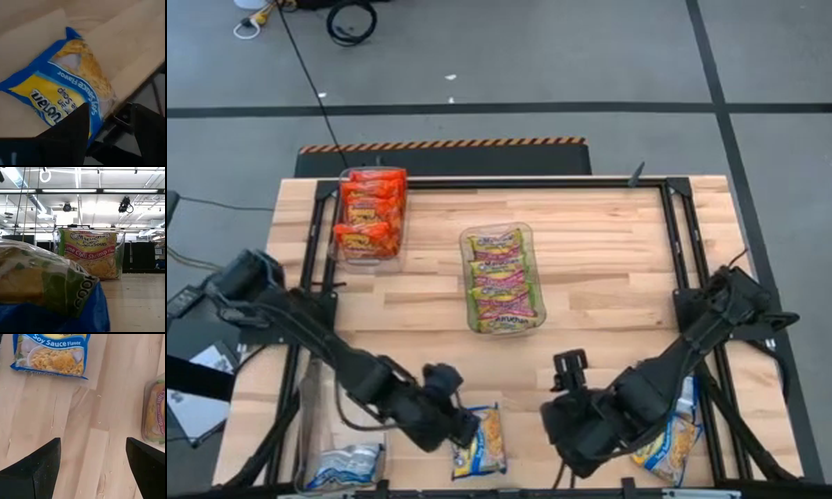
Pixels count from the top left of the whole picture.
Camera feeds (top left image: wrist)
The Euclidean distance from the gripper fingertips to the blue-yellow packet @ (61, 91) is 8.7 centimeters.
